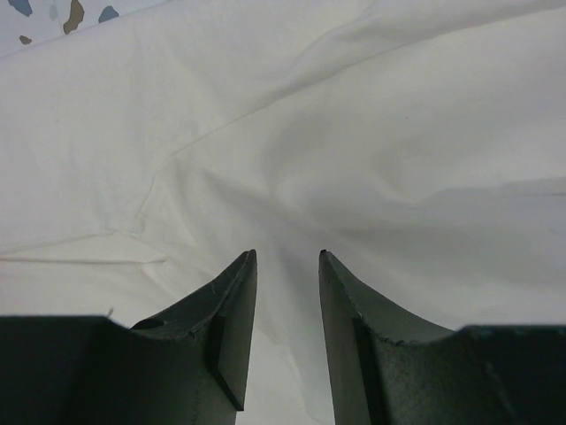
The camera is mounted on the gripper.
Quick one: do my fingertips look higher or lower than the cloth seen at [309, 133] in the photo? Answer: lower
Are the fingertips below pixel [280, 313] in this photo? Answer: no
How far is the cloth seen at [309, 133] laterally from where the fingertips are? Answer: right 11 mm
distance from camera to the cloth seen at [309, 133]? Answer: 177 mm
